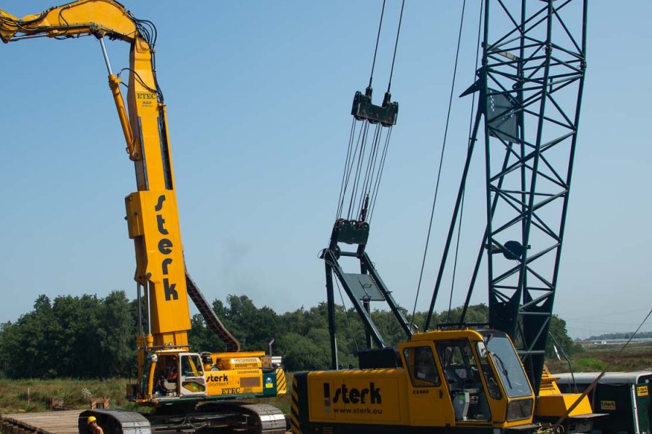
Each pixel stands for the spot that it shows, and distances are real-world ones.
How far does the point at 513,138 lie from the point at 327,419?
8759 millimetres

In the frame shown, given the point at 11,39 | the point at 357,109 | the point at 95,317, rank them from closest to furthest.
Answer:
the point at 11,39, the point at 357,109, the point at 95,317

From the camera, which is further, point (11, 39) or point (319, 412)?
point (11, 39)

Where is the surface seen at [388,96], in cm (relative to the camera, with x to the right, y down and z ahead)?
(159, -311, 1941)

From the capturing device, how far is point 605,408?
1536 centimetres

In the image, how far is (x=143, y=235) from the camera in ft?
50.5

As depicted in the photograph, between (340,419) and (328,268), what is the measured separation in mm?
8950

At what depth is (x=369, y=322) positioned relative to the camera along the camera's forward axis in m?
18.1

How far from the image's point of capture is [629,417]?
15055 millimetres

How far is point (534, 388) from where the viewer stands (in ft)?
37.2

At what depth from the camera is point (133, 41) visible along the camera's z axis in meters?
16.5

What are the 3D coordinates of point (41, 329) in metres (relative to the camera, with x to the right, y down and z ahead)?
(-26.22, 10.37, 64.77)

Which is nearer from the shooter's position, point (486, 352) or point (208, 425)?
point (486, 352)

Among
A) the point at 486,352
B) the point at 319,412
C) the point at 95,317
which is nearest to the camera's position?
the point at 486,352

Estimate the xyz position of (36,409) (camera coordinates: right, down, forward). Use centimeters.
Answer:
(-1234, 823, 2977)

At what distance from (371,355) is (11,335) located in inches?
2596

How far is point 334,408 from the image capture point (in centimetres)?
1043

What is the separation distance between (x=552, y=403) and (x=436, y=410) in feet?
6.78

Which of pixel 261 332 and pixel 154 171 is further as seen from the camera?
pixel 261 332

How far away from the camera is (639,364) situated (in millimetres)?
49214

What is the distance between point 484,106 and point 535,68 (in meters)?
1.40

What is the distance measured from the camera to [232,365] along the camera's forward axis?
52.5 ft

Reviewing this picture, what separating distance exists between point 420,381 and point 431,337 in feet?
1.96
